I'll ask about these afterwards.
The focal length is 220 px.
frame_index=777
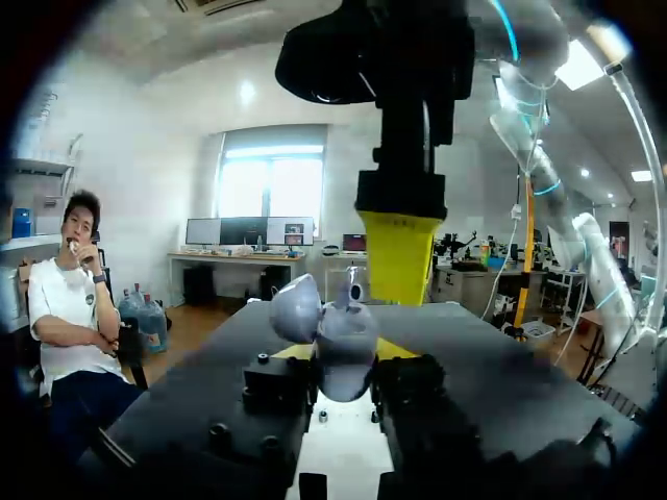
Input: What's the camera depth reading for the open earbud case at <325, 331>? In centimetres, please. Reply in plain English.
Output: The distance between the lens and the open earbud case at <325, 331> is 8 cm.
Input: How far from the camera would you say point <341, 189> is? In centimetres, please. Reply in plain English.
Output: Point <341, 189> has a depth from the camera of 282 cm.
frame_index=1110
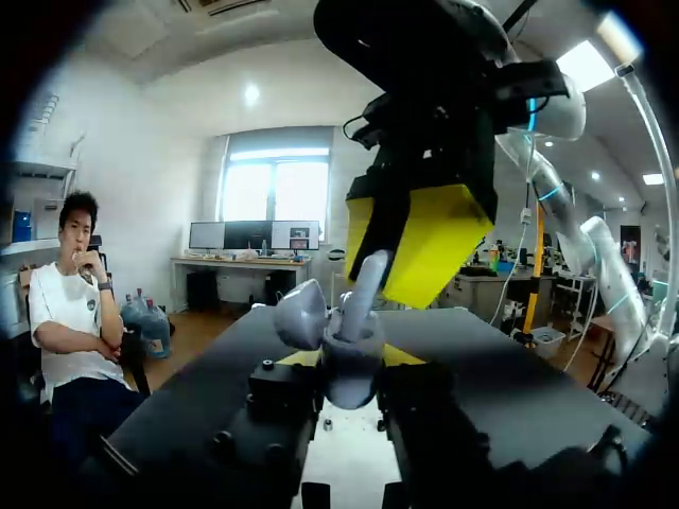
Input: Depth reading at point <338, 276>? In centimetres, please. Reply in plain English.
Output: The camera sees point <338, 276> at a depth of 236 cm.
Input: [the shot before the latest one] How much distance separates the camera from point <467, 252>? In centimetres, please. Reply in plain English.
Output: The z-distance from the camera to point <467, 252> is 247 cm.
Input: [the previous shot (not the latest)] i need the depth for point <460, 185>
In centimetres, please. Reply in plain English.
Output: The camera sees point <460, 185> at a depth of 276 cm.
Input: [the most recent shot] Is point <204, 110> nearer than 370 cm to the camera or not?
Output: yes
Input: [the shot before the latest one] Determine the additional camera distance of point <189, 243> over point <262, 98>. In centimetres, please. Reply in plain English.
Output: The depth of point <189, 243> exceeds that of point <262, 98> by 38 cm.
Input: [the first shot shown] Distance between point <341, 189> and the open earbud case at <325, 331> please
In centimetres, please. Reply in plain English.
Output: Going straight from point <341, 189> to the open earbud case at <325, 331> covers 288 cm.
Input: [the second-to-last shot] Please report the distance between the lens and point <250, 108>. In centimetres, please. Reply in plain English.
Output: Point <250, 108> sits 212 cm from the camera.
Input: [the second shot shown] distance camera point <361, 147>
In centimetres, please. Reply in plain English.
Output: The depth of point <361, 147> is 278 cm.
